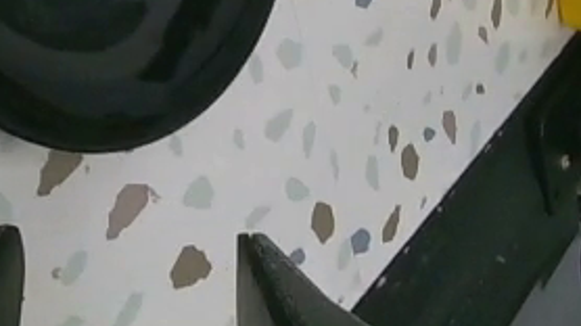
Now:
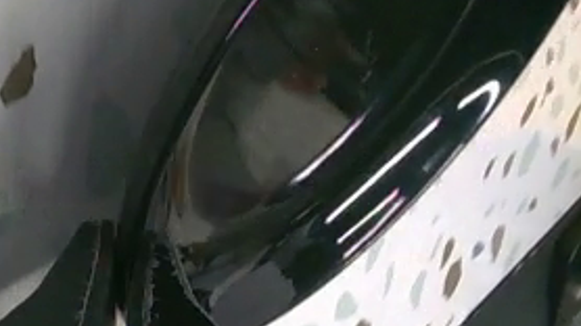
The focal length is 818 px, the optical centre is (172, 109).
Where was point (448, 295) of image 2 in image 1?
[411, 177]
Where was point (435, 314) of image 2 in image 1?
[403, 195]
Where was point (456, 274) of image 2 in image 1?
[413, 158]
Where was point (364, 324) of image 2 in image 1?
[324, 206]
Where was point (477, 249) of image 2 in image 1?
[428, 133]
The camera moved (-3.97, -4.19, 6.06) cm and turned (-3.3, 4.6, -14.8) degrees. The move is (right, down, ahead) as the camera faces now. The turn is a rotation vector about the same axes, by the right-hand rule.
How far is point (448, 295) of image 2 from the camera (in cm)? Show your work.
Match in image 1: (411, 177)
Lens distortion: small
With the camera's turn undone = (411, 177) rotated by (3.3, -4.6, 14.8) degrees = (322, 178)
Parallax in x = 322 - 448 = -126 px
Pixels from centre = 322 - 172 = 150 px
Depth = (focal length · move right - pixels from centre · move ahead) / parallax = (818 · (-3.97) - 150 · 6.06) / (-126) = (-3247.46 - 909) / (-126) = -4156.46 / (-126) = 33.0 cm
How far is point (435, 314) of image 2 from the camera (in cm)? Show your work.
Match in image 1: (403, 195)
Lens distortion: small
With the camera's turn undone = (403, 195) rotated by (3.3, -4.6, 14.8) degrees = (310, 193)
Parallax in x = 310 - 435 = -125 px
Pixels from centre = 310 - 172 = 138 px
Depth = (focal length · move right - pixels from centre · move ahead) / parallax = (818 · (-3.97) - 138 · 6.06) / (-125) = (-3247.46 - 836.28) / (-125) = -4083.74 / (-125) = 32.7 cm
